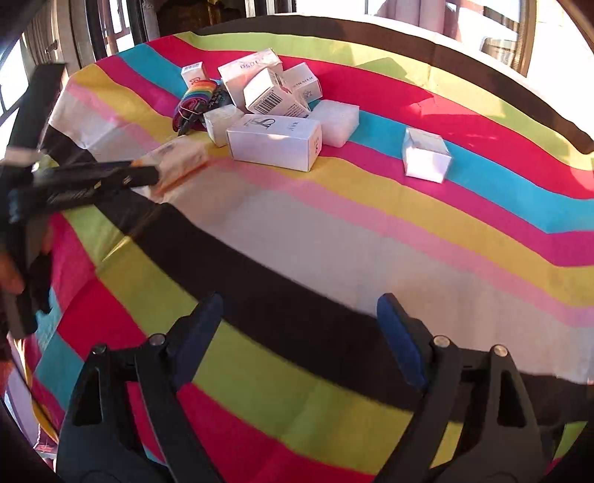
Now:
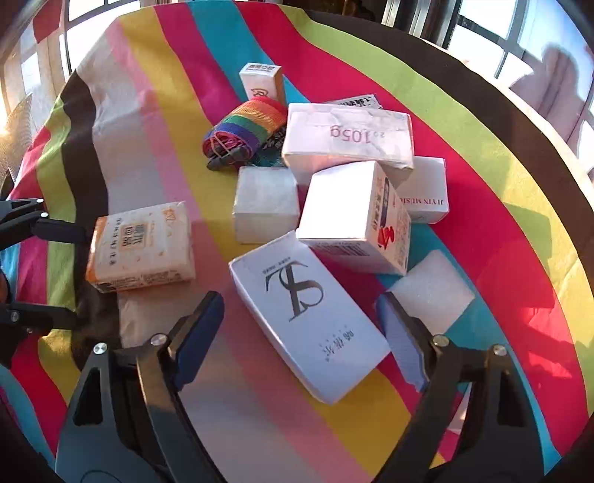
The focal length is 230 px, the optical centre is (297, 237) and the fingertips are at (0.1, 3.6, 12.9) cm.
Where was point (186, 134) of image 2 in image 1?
[156, 126]
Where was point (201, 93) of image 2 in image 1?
[153, 103]
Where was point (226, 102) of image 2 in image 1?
[172, 102]
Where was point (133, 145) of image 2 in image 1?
[123, 146]
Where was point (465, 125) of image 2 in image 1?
[315, 45]
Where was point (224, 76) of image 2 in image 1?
[162, 89]
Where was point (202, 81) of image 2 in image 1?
[150, 96]
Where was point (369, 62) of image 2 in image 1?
[248, 42]
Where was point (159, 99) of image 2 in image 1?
[126, 117]
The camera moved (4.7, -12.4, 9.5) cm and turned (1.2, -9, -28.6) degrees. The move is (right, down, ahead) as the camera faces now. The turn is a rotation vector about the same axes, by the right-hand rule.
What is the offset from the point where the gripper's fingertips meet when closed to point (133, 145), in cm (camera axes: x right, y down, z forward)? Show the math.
Same point in image 1: (123, 146)
Lens distortion: large, but it mostly cancels out here
Without the rotation = (123, 146) rotated by (-1.2, 9, 28.6) degrees = (230, 101)
Shift in x = 230 - 133 = 97 px
Pixels from centre = 230 - 297 = -67 px
Depth = (focal length * move right - pixels from centre * move ahead) / shift = (230 * 4.7 - (-67) * 9.5) / 97 = (1081 - (-636.5)) / 97 = 1717.5 / 97 = 17.7 cm
Right of the camera ≈ -16.9 cm
Down from the camera ≈ -9.4 cm
Offset = (right, down, depth) - fingertips = (-16.9, -9.4, 17.7) - (0.1, 3.6, 12.9) = (-17.0, -13.0, 4.8) cm
Between the fingers? no
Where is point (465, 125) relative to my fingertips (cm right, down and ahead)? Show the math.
Same point in image 1: (315, 45)
Lens distortion: too large to triangulate
Depth by eye ≈ 14.6 cm
Right of the camera ≈ 15.0 cm
Down from the camera ≈ -10.0 cm
Offset = (right, down, depth) - fingertips = (15.0, -10.0, 14.6) - (0.1, 3.6, 12.9) = (14.9, -13.6, 1.7) cm
Between the fingers? no
